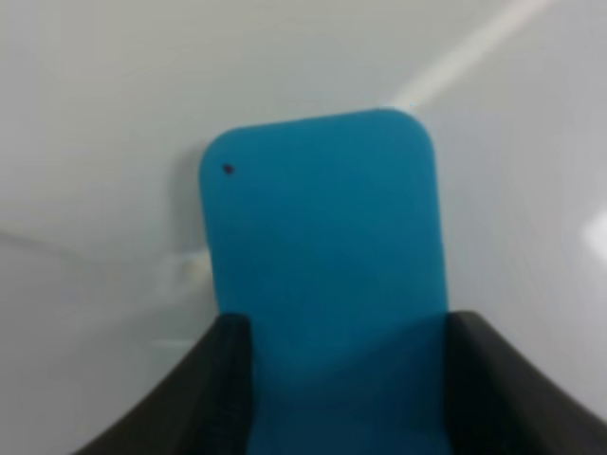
Q: Calculate the distance from the point at <328, 95> to the eraser seen at <327, 275>. Report lengths in mm. Tell me briefly.
A: 45 mm or so.
Q: For the log: distance between the point at <118, 295> and the point at <216, 382> (mm)? Tell me briefly.
A: ~53 mm
Q: How far is it from the point at <314, 423> over to the point at <488, 211> (mm)? Tell me briefly.
A: 63 mm
Q: The point at <70, 318> and the eraser seen at <327, 275>: which is further from the camera? Tell me briefly.
A: The point at <70, 318> is farther.
